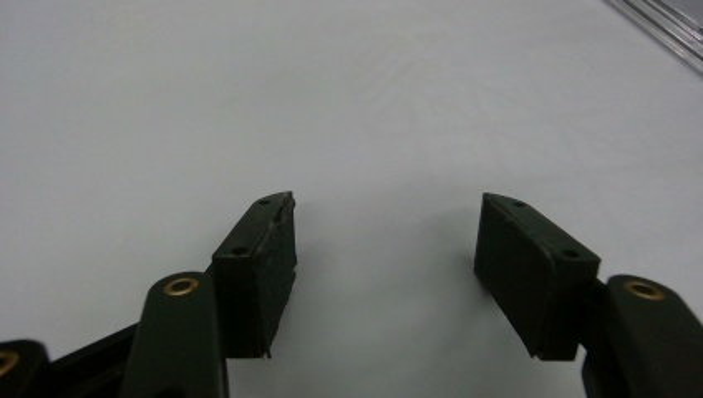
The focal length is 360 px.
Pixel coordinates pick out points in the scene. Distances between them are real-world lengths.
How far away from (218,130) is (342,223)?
6.3 centimetres

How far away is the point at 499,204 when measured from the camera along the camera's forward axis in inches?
3.36

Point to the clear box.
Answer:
[662,25]

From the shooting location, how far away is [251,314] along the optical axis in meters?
0.068

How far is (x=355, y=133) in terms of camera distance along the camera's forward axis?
0.136 metres

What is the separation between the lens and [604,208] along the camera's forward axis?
0.386 feet

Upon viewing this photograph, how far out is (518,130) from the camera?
135mm

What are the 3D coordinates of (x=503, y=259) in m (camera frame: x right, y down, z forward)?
(0.034, 0.013, 0.080)

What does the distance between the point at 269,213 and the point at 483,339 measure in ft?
0.218

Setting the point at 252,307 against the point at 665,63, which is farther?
the point at 665,63

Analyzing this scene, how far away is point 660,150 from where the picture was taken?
12.9cm

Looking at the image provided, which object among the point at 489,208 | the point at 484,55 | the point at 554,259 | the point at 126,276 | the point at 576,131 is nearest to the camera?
the point at 554,259

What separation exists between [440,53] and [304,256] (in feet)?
0.357

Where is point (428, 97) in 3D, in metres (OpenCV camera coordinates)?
(0.031, -0.041, 0.145)

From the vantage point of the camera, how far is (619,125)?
0.445ft

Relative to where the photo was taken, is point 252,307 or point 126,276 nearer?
point 252,307

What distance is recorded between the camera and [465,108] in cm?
14.1

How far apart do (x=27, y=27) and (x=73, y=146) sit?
9.2 centimetres
